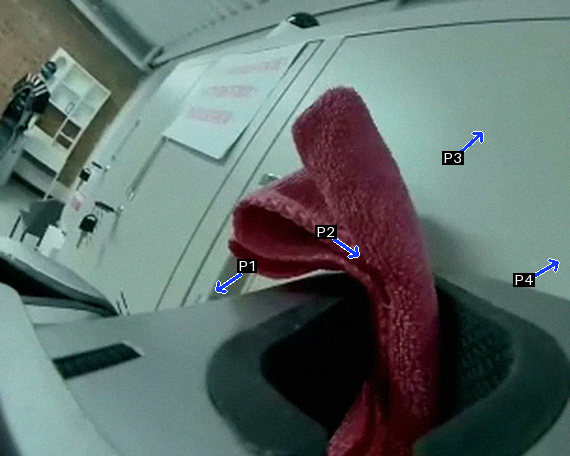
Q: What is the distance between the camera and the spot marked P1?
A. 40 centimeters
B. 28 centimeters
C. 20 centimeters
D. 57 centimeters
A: C. 20 centimeters
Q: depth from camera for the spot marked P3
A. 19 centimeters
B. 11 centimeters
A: B. 11 centimeters
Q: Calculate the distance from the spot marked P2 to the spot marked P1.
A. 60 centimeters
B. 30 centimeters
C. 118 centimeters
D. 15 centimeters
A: D. 15 centimeters
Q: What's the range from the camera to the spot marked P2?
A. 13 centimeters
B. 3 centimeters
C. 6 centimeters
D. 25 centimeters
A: C. 6 centimeters
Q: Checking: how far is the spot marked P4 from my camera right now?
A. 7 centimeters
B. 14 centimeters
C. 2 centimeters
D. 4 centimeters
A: A. 7 centimeters
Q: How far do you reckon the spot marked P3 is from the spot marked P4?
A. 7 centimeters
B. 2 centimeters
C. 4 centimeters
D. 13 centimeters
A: A. 7 centimeters
